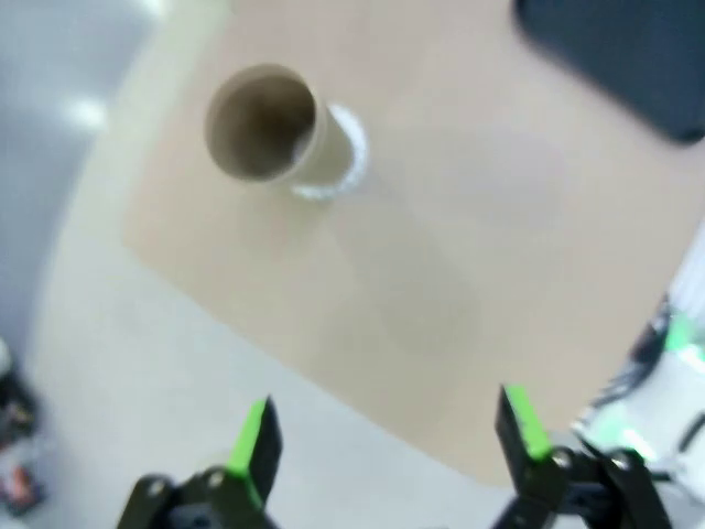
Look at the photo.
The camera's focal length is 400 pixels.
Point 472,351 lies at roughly 39.4cm from the camera.
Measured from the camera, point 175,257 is 44.8cm away.
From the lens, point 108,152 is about 48.2cm away.
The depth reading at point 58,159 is 51.5cm.
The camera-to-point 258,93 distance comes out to 27.7cm.
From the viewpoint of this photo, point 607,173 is 34.2cm away.
